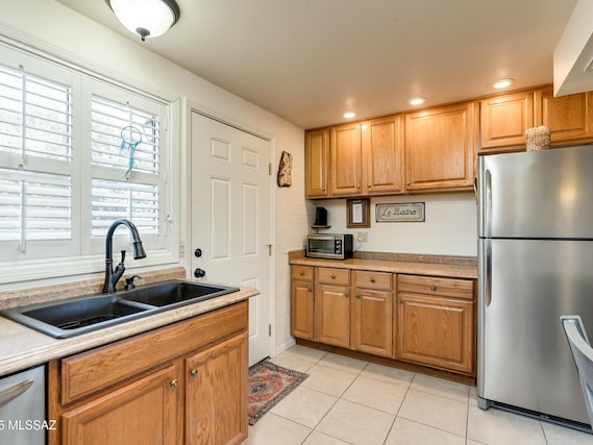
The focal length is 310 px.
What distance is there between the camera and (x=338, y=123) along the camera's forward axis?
3231 mm

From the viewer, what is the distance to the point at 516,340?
1951 mm

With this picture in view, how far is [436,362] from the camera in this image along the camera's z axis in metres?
2.46

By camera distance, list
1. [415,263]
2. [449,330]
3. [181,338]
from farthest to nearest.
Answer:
[415,263] → [449,330] → [181,338]

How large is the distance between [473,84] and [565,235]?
1252 millimetres

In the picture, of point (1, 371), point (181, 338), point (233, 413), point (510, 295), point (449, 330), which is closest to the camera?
point (1, 371)

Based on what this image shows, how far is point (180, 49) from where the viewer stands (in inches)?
74.7

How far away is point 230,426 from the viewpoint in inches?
62.1

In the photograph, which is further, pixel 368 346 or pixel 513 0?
pixel 368 346

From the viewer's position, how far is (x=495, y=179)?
2008 mm

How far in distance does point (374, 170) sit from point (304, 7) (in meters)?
1.75

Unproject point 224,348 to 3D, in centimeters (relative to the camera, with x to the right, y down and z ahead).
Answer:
(-36, 63, 155)

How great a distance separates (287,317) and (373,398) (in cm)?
117

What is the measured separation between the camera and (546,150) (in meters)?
1.87

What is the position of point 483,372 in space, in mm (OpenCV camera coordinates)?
(1267, 1019, 2072)

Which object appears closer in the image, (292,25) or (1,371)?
(1,371)

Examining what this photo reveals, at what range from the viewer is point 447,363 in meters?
2.41

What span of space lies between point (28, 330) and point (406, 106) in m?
2.92

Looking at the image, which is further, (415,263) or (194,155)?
(415,263)

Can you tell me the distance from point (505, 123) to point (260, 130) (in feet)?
6.66

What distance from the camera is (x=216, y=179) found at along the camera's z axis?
2365 millimetres

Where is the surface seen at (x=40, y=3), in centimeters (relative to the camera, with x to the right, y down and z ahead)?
(-120, -102, 145)

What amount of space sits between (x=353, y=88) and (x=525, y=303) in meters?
1.92
